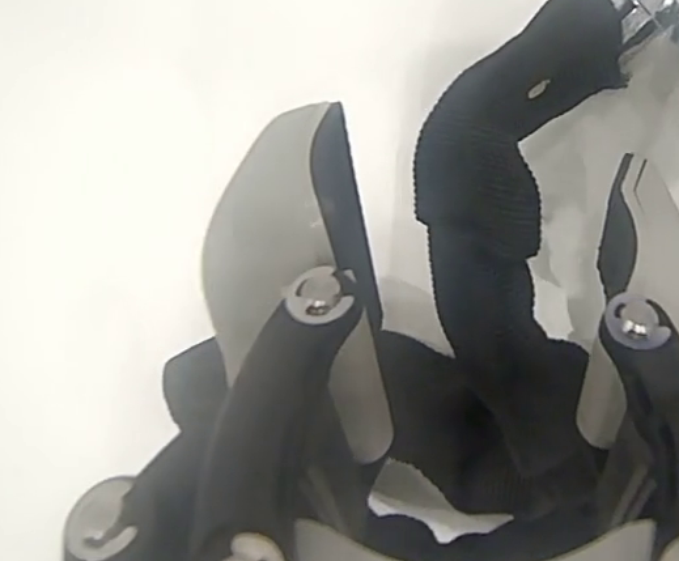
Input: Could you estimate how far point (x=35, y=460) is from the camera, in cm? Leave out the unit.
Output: 27.8
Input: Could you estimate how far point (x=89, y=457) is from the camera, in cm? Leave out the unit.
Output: 26.2
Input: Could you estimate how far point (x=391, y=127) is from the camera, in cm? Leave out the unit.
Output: 16.5
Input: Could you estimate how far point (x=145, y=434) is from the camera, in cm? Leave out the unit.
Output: 24.5
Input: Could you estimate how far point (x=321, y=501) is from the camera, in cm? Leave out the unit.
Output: 8.2
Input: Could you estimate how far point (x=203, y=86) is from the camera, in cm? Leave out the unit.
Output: 18.9
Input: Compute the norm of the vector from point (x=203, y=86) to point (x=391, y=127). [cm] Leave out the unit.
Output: 6.1
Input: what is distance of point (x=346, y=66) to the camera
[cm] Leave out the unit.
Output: 16.6
